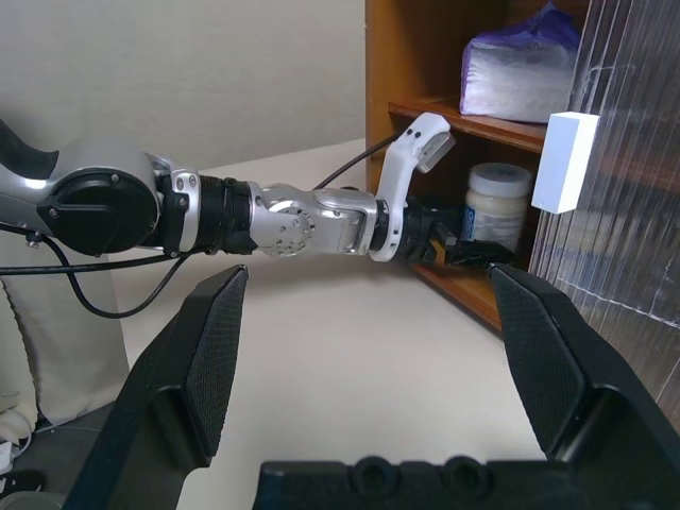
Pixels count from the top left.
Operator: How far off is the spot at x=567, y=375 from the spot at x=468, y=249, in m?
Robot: 0.30 metres
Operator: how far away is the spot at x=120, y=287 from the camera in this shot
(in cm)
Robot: 44 centimetres
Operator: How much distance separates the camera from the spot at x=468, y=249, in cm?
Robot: 36 centimetres
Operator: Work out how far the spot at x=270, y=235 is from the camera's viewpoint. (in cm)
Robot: 33 centimetres
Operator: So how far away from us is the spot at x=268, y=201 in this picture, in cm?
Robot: 33 centimetres
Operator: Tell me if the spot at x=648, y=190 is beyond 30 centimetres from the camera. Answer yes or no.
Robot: no
